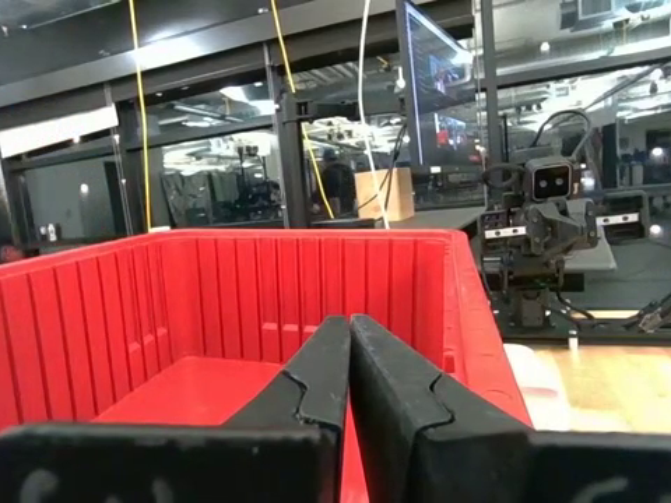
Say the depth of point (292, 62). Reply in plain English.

Approximately 3.51 meters.

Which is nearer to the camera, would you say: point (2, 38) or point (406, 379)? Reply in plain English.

The nearer one is point (406, 379).

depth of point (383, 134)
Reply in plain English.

Maybe 3.54 meters.

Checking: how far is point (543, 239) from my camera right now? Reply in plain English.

Estimated at 0.57 meters.

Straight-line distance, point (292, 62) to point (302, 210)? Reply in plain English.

Around 2.60 meters.

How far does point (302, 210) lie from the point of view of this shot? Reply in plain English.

It's about 1.31 meters away.

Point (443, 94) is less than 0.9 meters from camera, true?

No.

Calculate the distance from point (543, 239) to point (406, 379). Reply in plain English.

About 0.56 meters, straight-line.

